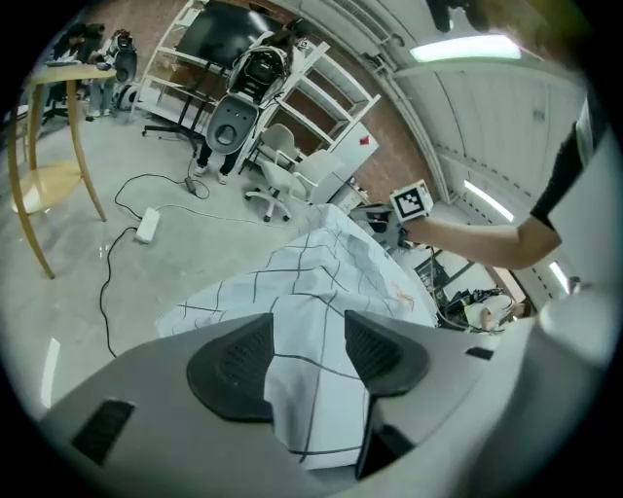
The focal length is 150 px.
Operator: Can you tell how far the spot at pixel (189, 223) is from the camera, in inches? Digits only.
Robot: 30.7
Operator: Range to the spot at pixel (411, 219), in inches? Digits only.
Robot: 11.2
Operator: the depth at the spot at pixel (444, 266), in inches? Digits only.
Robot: 126.3
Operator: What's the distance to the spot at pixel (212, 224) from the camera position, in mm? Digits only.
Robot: 909
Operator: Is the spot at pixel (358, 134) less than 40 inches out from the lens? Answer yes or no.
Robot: No.
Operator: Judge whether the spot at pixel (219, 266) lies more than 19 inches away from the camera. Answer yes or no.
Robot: Yes.
